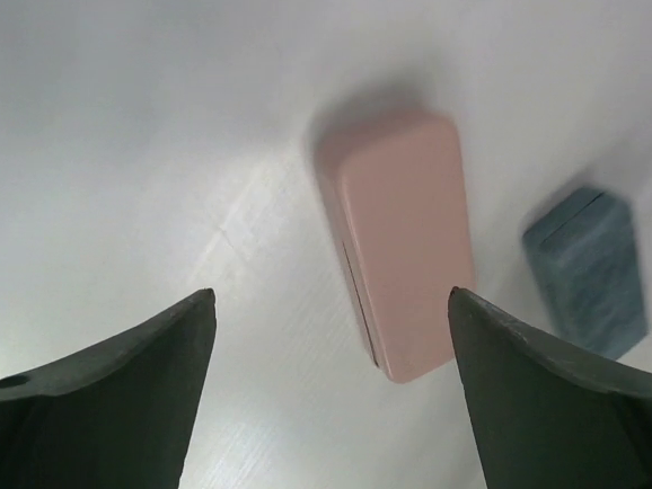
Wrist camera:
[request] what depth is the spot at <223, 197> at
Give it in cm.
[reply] 21.7 cm
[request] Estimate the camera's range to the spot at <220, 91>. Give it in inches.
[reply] 7.7 in
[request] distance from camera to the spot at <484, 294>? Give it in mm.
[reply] 316 mm
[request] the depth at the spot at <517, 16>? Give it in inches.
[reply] 9.1 in
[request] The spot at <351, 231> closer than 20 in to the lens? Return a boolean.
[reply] True
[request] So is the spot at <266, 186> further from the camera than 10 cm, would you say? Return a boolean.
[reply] True
